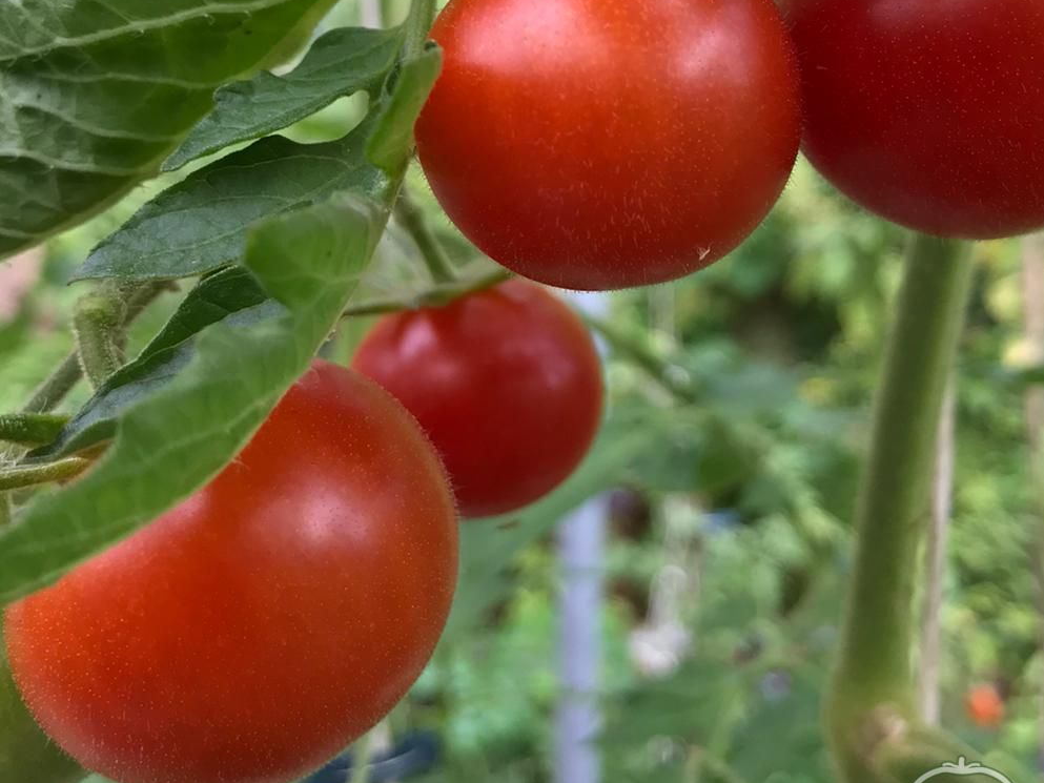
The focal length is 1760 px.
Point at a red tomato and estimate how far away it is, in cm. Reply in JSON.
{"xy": [998, 37], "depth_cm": 17.2}
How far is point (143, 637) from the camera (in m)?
0.160
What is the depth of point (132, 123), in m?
0.177
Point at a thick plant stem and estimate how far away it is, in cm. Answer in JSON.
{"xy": [891, 552], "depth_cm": 26.0}
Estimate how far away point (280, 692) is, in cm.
16.2
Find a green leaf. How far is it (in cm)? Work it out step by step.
Location: (229, 207)
Edges: (78, 274), (364, 146)
Size in pixels = √((364 − 78)² + (274 − 146)²) = 313 px
True size ≈ 2.9 cm
Distance from the camera = focal length × true size / size in pixels = 1760 × 2.9 / 313 = 16.3 cm
